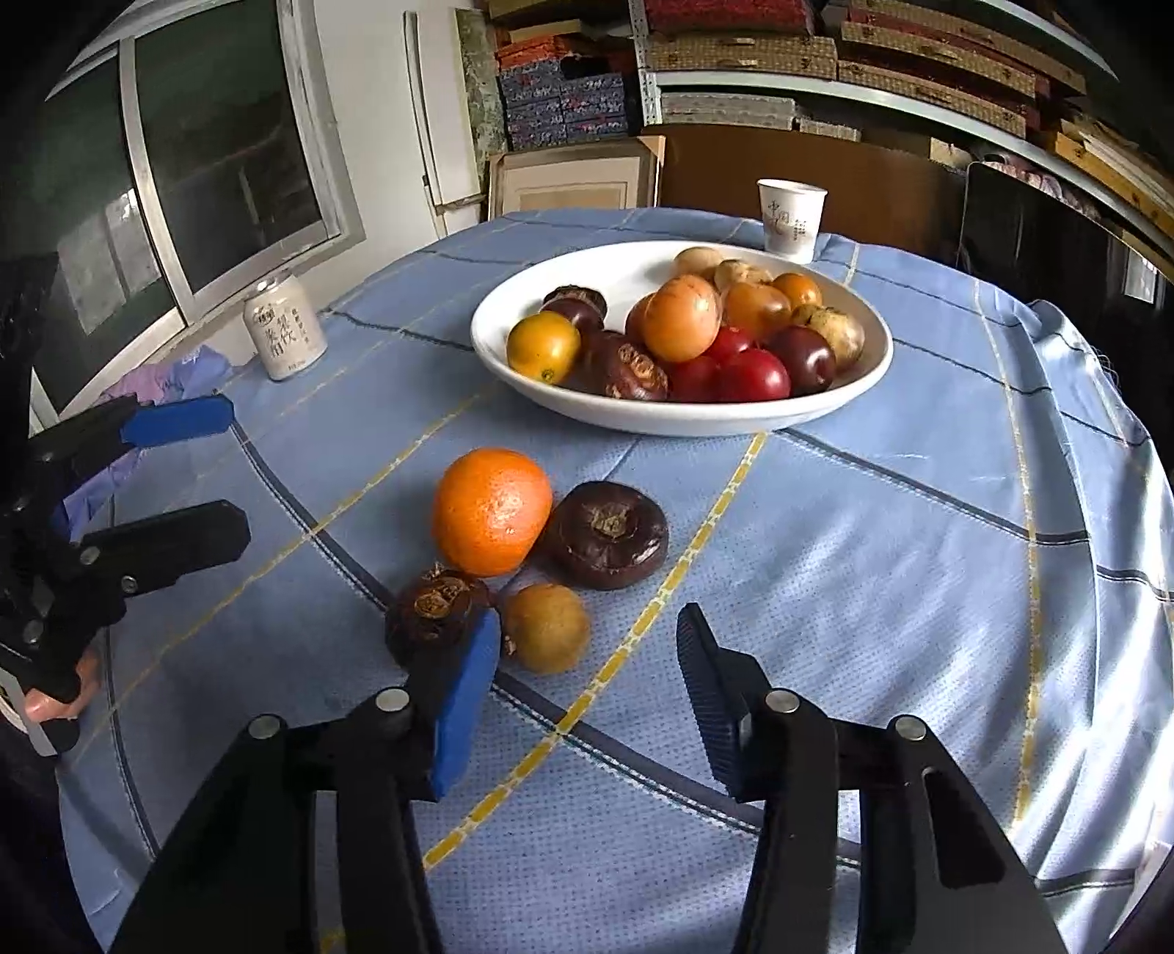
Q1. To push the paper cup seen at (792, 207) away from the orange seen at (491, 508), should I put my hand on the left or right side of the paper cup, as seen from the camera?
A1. left

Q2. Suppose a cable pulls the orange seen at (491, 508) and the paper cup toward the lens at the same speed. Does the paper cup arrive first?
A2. no

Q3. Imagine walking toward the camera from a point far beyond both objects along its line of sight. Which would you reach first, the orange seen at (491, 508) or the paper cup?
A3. the paper cup

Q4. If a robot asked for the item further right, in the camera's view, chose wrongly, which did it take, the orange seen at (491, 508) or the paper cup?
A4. the orange

